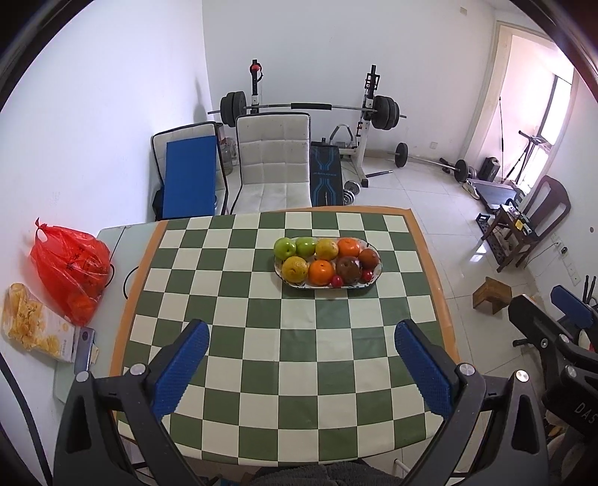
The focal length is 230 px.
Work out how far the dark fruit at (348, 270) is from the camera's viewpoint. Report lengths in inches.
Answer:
Approximately 20.1 inches.
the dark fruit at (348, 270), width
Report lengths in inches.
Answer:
Best guess: 2.3 inches.
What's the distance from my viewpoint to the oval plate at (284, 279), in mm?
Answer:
The oval plate at (284, 279) sits about 527 millimeters away.
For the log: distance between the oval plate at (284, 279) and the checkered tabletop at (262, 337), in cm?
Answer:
Close to 14.2 centimeters.
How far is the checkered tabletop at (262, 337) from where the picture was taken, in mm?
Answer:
That's 473 millimeters.
